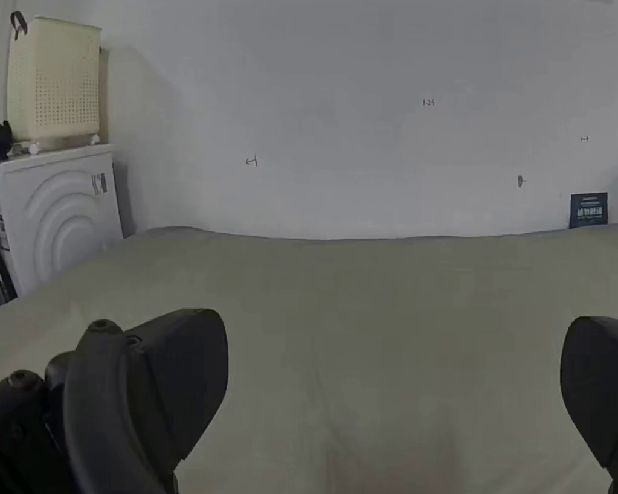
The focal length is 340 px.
Input: Compared with the spot at x=247, y=183, is the spot at x=153, y=313 closer to the camera?
Output: Yes
Input: What's the distance between the spot at x=531, y=58 and the spot at x=609, y=112 in millimeters?
Output: 390mm
Input: Is the separation between the spot at x=531, y=58 and the camera under 2000mm?
Output: Yes
Input: Estimate how far from the lens the spot at x=609, y=112 is. Use millimeters.
Output: 849mm
